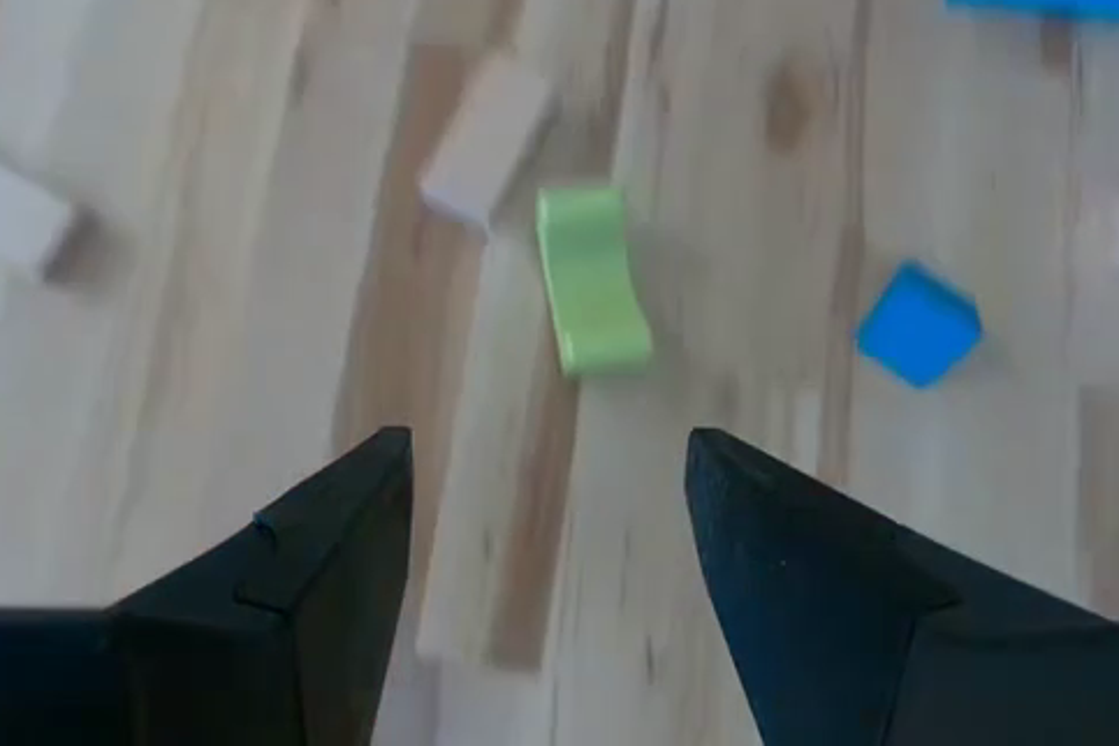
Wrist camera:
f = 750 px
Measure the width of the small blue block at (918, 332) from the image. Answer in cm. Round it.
3 centimetres.
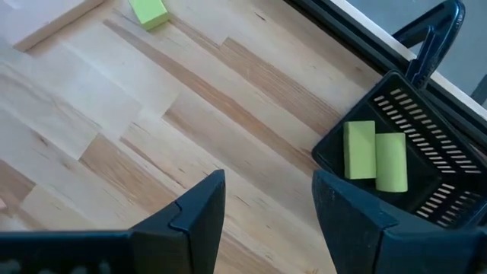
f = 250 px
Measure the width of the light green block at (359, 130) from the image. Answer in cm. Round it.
3 centimetres.
